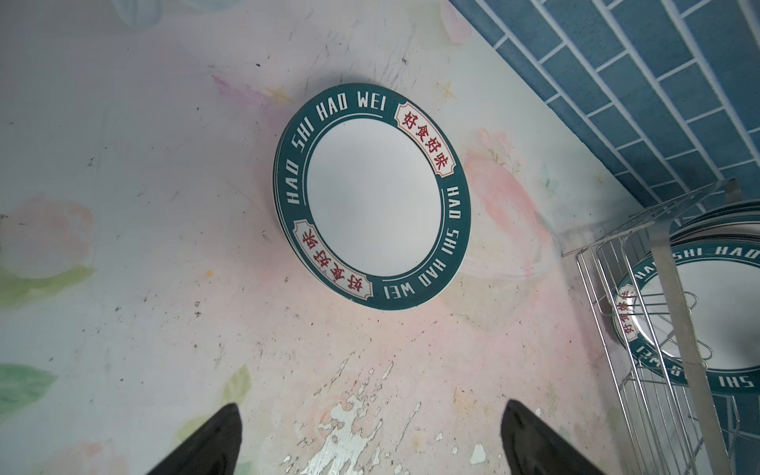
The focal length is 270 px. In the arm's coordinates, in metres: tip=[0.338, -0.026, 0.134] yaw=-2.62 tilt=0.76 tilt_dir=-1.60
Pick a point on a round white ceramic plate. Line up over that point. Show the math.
Round white ceramic plate: pixel (373, 195)
Spot straight below the gripper: (293, 356)
Gap right in the picture ≈ 0.067 m
Gap up in the picture ≈ 0.130 m
Picture right, in the arm's axes = (cos(yaw), sin(yaw)) = (cos(-2.62), sin(-2.62)) = (-0.867, -0.498)
Picture up, in the arm's axes = (-sin(yaw), cos(yaw)) = (0.498, -0.867)
Move = gap right × picture right + gap up × picture up = 0.067 × (-0.867, -0.498) + 0.130 × (0.498, -0.867) = (0.007, -0.146) m
Target = tip + move = (0.338, -0.026) + (0.007, -0.146) = (0.345, -0.172) m
Distance to move = √(0.007² + (-0.146)²) = 0.146 m
Lined up already (within 0.02 m)? 0.146 ≥ 0.02, so no
